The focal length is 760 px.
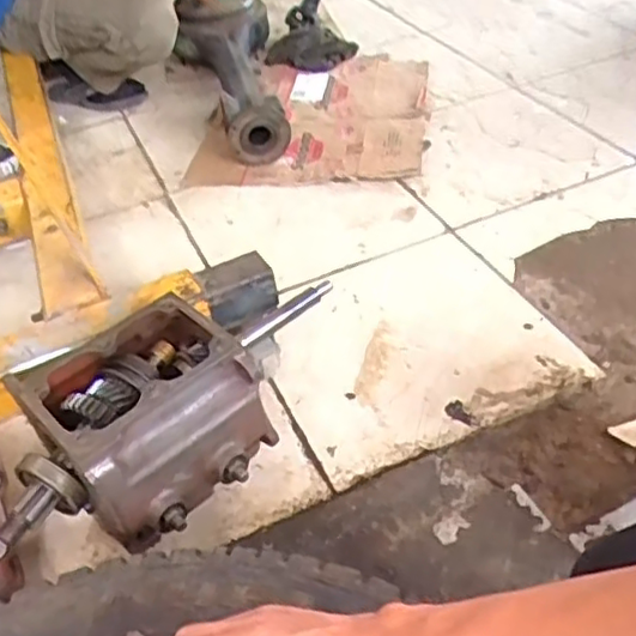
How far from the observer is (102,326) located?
3.102 feet

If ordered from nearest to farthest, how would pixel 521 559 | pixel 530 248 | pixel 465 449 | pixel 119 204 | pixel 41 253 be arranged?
pixel 521 559 → pixel 465 449 → pixel 41 253 → pixel 530 248 → pixel 119 204

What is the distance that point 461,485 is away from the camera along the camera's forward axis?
873 millimetres

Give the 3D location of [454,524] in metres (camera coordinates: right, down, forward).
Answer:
(0.151, 0.227, 0.838)

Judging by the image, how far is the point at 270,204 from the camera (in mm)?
1358

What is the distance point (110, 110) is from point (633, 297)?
1.237 m

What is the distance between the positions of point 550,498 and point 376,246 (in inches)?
21.81

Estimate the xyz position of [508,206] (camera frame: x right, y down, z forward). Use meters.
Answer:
(0.332, -0.194, 1.318)

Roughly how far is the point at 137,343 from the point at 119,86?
1.099m

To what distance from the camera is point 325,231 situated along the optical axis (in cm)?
131.0

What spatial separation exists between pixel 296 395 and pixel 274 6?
58.30 inches

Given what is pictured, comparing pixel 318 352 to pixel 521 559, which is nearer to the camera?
pixel 521 559

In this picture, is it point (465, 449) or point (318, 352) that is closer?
point (465, 449)

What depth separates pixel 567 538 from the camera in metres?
0.813

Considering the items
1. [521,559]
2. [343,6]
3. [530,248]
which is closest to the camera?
[521,559]

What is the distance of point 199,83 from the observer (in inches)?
70.68

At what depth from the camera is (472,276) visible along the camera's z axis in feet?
3.918

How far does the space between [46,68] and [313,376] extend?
107.7cm

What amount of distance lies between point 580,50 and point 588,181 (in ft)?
1.950

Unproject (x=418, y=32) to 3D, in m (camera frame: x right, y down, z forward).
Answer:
(0.267, -0.757, 2.007)

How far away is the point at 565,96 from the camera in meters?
1.644

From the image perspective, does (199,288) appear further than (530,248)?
No

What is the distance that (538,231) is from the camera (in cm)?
126.4
